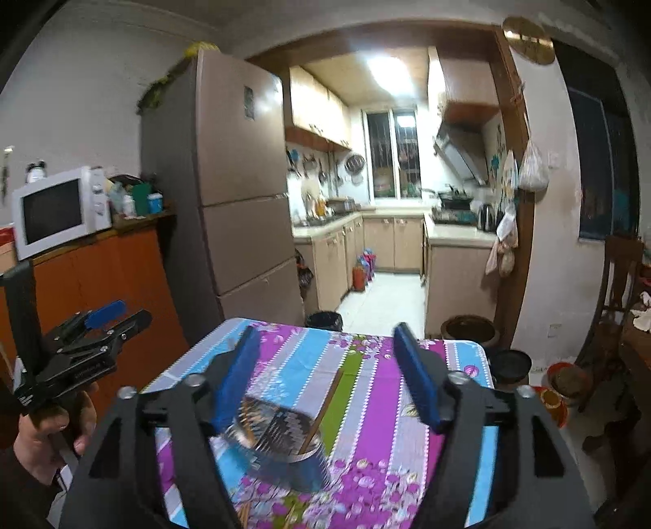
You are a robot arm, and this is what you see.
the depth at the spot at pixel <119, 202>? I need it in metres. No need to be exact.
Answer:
0.69 m, roughly.
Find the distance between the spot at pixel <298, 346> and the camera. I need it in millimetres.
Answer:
Somewhere near 628 mm.
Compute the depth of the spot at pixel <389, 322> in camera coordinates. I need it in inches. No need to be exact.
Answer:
It's about 82 in away.
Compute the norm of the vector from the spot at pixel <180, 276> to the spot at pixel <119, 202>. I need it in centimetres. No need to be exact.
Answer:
45 cm or so.
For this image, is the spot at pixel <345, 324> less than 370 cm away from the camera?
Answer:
yes
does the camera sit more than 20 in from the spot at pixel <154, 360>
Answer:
yes
